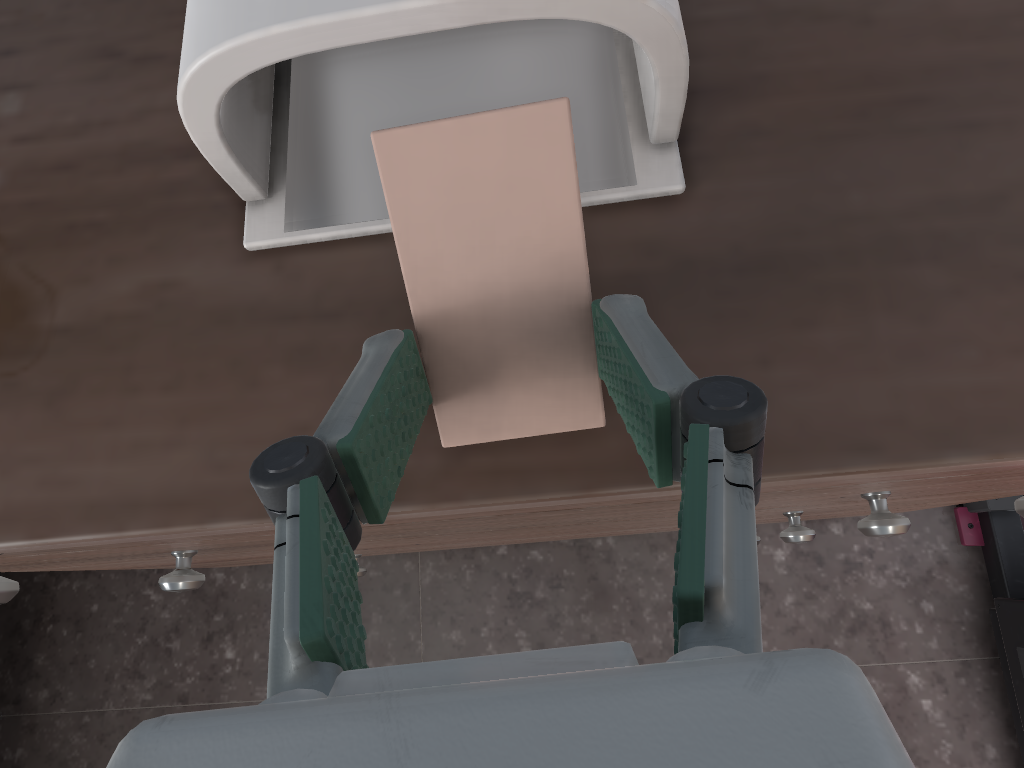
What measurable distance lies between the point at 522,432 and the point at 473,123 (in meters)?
0.086

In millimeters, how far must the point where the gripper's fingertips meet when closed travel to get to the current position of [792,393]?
104

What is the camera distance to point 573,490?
19.8 cm

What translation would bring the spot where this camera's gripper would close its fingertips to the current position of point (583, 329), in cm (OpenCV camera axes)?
(2.1, -1.1, 0.5)

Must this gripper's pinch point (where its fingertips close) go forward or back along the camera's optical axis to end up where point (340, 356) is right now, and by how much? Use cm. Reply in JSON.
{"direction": "forward", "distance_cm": 6.4}

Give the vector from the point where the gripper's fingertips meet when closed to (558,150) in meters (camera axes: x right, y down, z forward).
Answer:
(0.013, -0.054, -0.012)

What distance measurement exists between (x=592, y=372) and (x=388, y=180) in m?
0.075

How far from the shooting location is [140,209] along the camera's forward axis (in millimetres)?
254

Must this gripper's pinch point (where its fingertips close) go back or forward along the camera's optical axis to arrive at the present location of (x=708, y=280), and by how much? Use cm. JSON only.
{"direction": "forward", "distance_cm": 5.6}

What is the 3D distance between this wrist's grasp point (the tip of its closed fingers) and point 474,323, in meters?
0.017

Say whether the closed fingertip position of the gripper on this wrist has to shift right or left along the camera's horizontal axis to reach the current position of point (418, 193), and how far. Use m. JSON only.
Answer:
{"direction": "left", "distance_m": 0.023}

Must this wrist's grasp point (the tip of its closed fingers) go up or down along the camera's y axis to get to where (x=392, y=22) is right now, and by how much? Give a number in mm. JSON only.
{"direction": "up", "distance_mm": 99}

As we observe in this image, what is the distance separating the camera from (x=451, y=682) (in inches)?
2.54

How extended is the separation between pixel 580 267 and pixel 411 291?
46mm

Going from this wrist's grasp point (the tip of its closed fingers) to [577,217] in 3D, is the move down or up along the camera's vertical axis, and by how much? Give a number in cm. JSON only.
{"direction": "up", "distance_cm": 3.9}

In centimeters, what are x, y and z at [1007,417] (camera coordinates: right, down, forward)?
(15.9, 1.1, 18.9)

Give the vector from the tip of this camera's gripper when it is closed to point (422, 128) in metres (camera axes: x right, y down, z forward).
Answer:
(-0.021, -0.059, -0.013)

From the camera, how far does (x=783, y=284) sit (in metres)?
0.210

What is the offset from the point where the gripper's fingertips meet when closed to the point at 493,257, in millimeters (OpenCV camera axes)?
(-4, -30, -2)

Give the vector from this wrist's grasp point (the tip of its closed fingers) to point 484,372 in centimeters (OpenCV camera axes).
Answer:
(-0.7, 0.1, 1.1)
